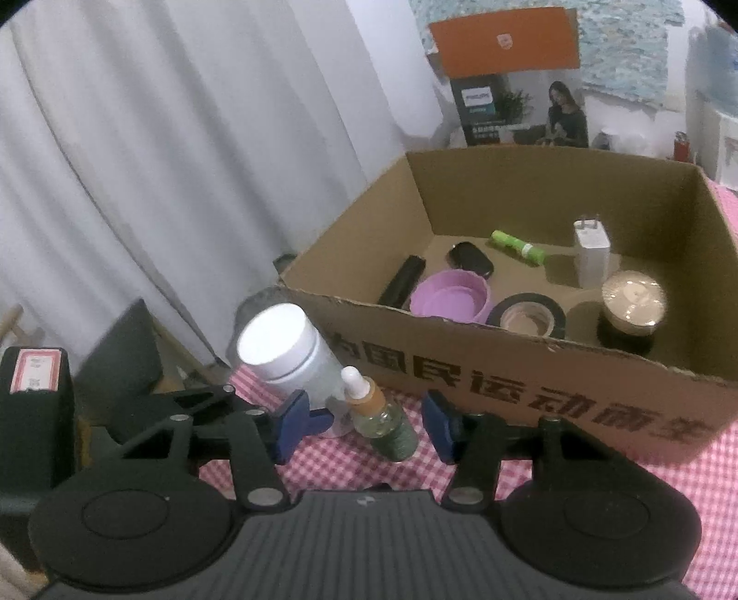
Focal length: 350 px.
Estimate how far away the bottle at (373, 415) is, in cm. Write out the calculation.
Real size ≈ 2.9 cm
Opposite edges: (357, 432), (391, 398)
Apparent size = √((391 - 357)² + (432 - 398)²) = 48 px
Distance = focal length · real size / apparent size = 350 · 2.9 / 48 = 21.1 cm
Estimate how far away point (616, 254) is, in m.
0.280
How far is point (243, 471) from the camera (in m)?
0.064
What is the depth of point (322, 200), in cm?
134.3
